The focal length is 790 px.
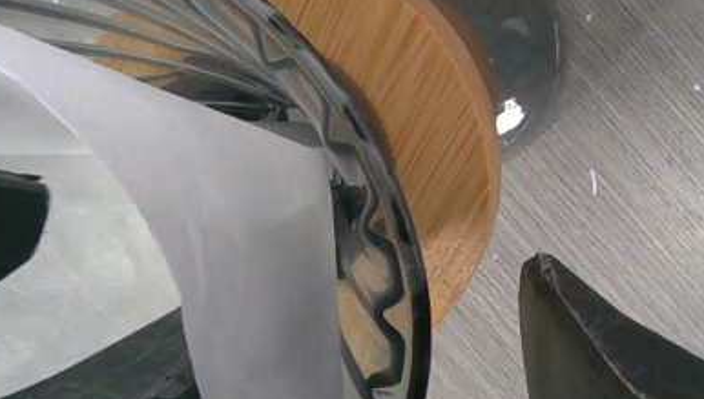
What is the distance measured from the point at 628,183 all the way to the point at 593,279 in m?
0.043

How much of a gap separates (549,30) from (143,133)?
215 millimetres

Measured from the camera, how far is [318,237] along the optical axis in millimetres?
111

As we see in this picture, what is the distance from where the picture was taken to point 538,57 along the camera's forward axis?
0.283 meters

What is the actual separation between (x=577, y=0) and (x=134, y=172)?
0.723 feet

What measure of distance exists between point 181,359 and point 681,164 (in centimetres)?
23.3

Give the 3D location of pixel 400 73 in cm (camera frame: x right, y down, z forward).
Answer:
(1.0, -2.5, 15.5)

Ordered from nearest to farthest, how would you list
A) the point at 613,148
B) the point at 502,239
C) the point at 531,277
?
1. the point at 531,277
2. the point at 613,148
3. the point at 502,239

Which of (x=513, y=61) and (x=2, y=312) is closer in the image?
(x=2, y=312)

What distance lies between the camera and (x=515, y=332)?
1.071 feet

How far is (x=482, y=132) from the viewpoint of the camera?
0.155 metres

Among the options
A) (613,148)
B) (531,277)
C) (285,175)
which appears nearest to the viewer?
(285,175)

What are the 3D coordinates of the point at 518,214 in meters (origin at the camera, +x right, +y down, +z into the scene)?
(0.066, 0.006, 0.308)

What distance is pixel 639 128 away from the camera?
278 millimetres

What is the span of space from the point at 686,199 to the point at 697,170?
0.039 feet

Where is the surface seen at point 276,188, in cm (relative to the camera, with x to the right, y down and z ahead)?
(-1.0, -0.2, 10.5)

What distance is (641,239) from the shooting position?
0.292 metres

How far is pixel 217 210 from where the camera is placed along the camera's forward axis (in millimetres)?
96

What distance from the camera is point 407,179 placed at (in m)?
0.163

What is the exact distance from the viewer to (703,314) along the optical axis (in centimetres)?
29.2

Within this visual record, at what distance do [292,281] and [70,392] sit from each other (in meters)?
0.032

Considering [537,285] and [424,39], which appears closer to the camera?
[537,285]

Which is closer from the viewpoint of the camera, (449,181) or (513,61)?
(449,181)
